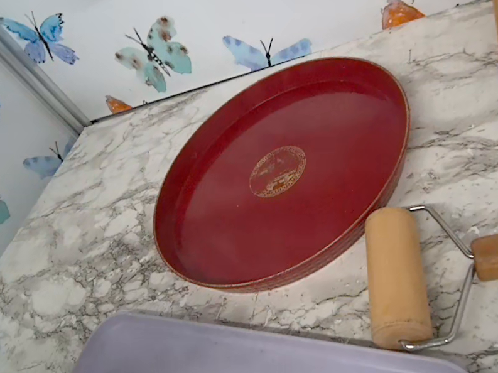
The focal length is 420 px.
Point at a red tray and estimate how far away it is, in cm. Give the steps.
Pixel: (281, 175)
Edges: (175, 272), (395, 80)
Apparent size = sqrt((395 - 175)^2 + (272 - 80)^2) = 292 px
Real size ≈ 29.6 cm
Depth = focal length * real size / apparent size = 420 * 29.6 / 292 = 42.6 cm
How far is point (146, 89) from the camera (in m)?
0.772
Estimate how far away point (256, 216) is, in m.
0.446
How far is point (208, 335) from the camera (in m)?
0.381
